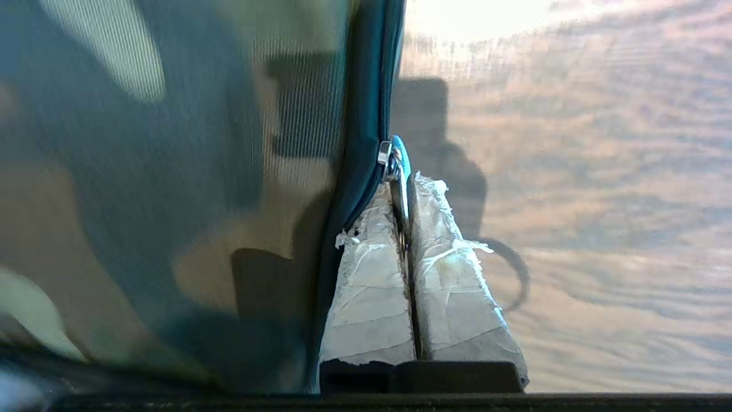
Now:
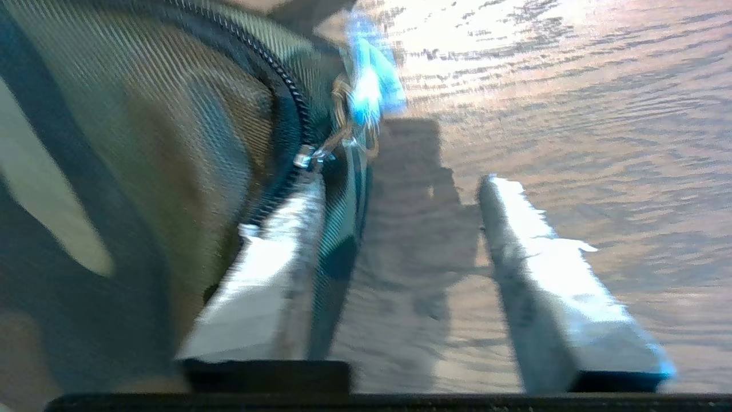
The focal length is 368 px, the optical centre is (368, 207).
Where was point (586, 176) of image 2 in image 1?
[553, 124]
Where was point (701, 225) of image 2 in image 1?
[660, 188]
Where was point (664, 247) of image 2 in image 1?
[620, 207]
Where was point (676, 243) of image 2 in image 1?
[633, 204]
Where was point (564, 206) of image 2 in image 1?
[527, 152]
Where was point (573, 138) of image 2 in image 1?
[545, 80]
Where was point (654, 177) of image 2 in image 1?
[622, 132]
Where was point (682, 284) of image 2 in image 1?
[632, 246]
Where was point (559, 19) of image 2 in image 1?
out of view
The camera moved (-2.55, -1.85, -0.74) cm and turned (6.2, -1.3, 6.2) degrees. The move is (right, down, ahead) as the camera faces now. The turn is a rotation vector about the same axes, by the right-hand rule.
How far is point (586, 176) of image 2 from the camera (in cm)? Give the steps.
In image 1: (553, 124)
Lens distortion: small
Corrected for the turn = (553, 124) rotated by (-6.2, 1.3, -6.2) degrees = (552, 145)
Parallax in x = 552 - 586 = -34 px
Pixels from centre = 552 - 368 = 184 px
Depth = (focal length * move right - pixels from centre * move ahead) / parallax = (368 * (-2.55) - 184 * (-0.74)) / (-34) = (-938.4 - (-136.16)) / (-34) = -802.24 / (-34) = 23.6 cm
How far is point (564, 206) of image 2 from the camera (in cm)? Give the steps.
In image 1: (527, 152)
Lens distortion: small
Corrected for the turn = (527, 152) rotated by (-6.2, 1.3, -6.2) degrees = (530, 175)
Parallax in x = 530 - 564 = -34 px
Pixels from centre = 530 - 368 = 162 px
Depth = (focal length * move right - pixels from centre * move ahead) / parallax = (368 * (-2.55) - 162 * (-0.74)) / (-34) = (-938.4 - (-119.88)) / (-34) = -818.52 / (-34) = 24.1 cm
